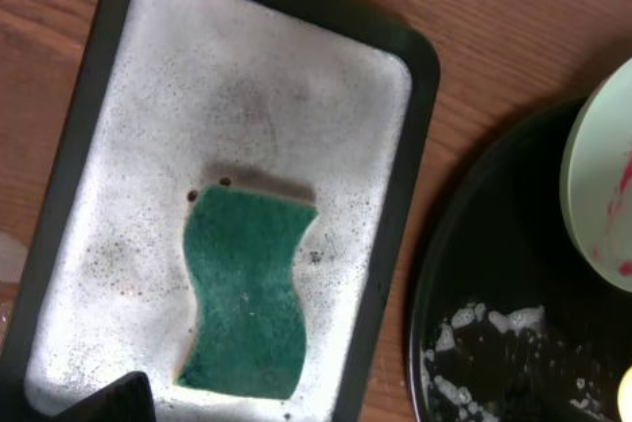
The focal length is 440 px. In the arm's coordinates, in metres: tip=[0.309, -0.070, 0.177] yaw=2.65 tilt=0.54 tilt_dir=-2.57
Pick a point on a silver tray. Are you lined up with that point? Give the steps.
Silver tray: pixel (109, 148)
Spot straight below the gripper: (247, 305)
Error right in the picture ≈ -0.075 m
Error up in the picture ≈ 0.087 m
Picture right, in the arm's axes = (cos(yaw), sin(yaw)) = (cos(2.65), sin(2.65)) = (-0.882, 0.472)
Picture up, in the arm's axes = (-sin(yaw), cos(yaw)) = (-0.472, -0.882)
Move = error right · picture right + error up · picture up = -0.075 · (-0.882, 0.472) + 0.087 · (-0.472, -0.882) = (0.025, -0.112) m
New position = tip + move = (0.309, -0.070) + (0.025, -0.112) = (0.334, -0.182) m
Length of the move = √(0.025² + (-0.112)²) = 0.115 m
Lined up (within 0.02 m)? 0.115 ≥ 0.02, so no
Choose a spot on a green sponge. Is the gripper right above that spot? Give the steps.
Green sponge: pixel (247, 290)
Spot straight below the gripper: (247, 305)
Error right in the picture ≈ 0.000 m
Error up in the picture ≈ 0.009 m
Picture right, in the arm's axes = (cos(yaw), sin(yaw)) = (cos(2.65), sin(2.65)) = (-0.882, 0.472)
Picture up, in the arm's axes = (-sin(yaw), cos(yaw)) = (-0.472, -0.882)
Move = error right · picture right + error up · picture up = 0.000 · (-0.882, 0.472) + 0.009 · (-0.472, -0.882) = (-0.004, -0.008) m
New position = tip + move = (0.309, -0.070) + (-0.004, -0.008) = (0.305, -0.078) m
Length of the move = √((-0.004)² + (-0.008)²) = 0.009 m
Lined up (within 0.02 m)? 0.009 < 0.02, so yes
